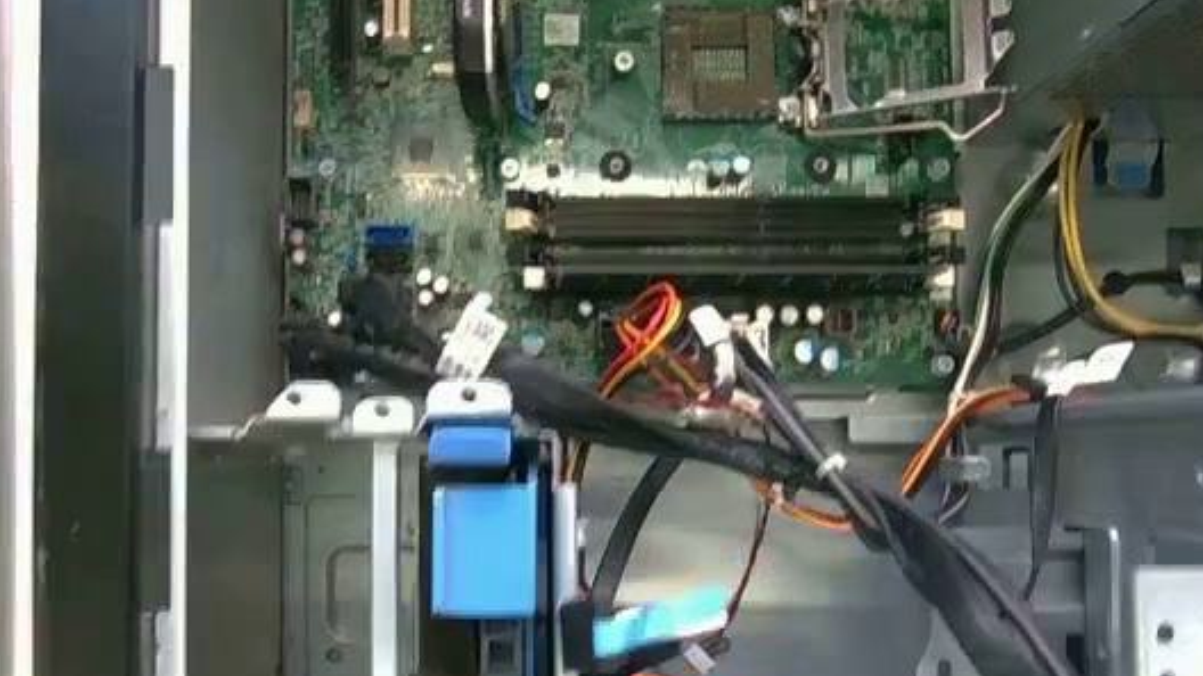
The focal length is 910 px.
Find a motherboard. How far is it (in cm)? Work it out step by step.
Position in the image: (554, 71)
Edges: (290, 130), (946, 130)
Size in pixels = 946 - 290 = 656 px
True size: about 23.9 cm
Depth = focal length * true size / size in pixels = 910 * 23.9 / 656 = 33.2 cm
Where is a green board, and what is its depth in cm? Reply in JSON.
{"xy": [383, 144], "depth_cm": 33.1}
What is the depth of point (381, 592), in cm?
18.9
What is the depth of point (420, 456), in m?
0.19
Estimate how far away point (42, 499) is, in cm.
16.9
